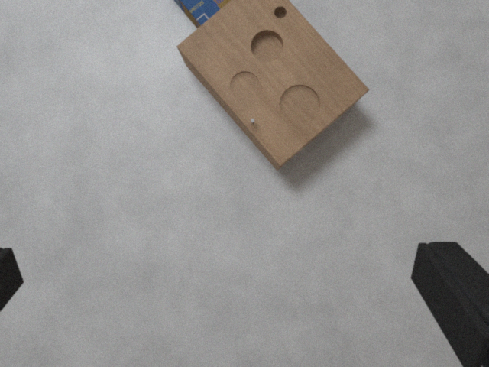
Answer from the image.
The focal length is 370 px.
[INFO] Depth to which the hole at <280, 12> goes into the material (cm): 1.3 cm
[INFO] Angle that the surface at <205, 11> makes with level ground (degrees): 0°
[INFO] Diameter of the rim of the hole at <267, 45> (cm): 3.6 cm
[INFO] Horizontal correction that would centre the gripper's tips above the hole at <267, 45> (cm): 19.3 cm
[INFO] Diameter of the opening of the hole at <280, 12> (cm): 1.4 cm
